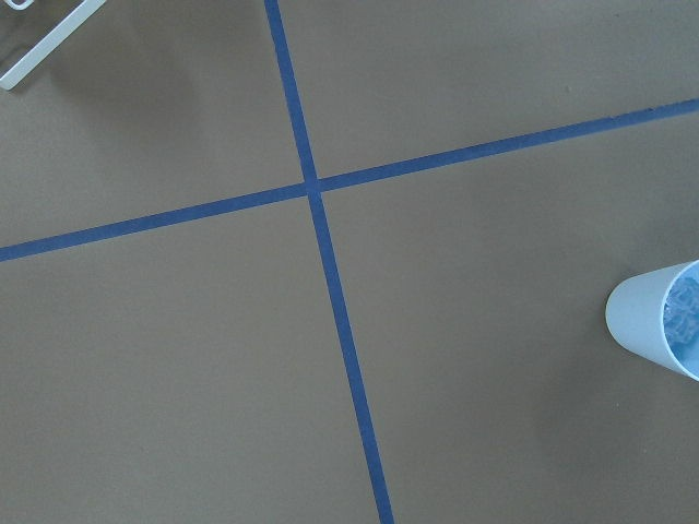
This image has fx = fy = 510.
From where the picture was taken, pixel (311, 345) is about 15 inches away.
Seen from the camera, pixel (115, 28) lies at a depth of 15 inches.
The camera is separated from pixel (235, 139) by 15 inches.
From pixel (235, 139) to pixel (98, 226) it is 5 inches.
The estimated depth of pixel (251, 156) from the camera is 15 inches.
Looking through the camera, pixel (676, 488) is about 15 inches away.
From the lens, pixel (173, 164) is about 15 inches away.
